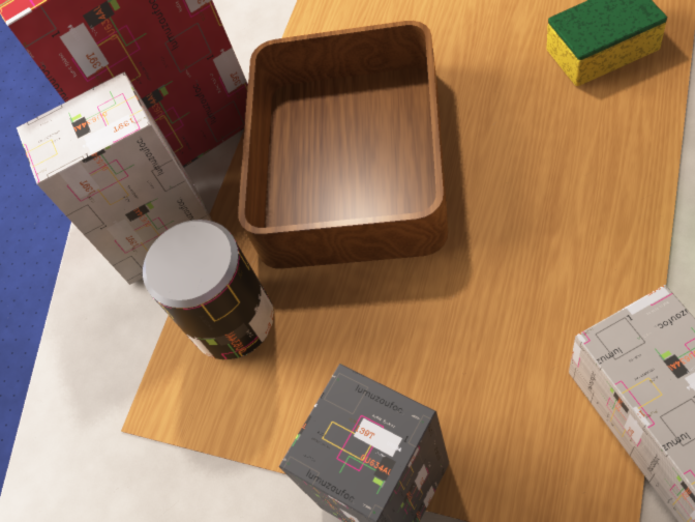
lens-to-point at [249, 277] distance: 59.6 centimeters
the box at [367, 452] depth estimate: 46.6 centimeters
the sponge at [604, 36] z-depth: 69.0 centimeters
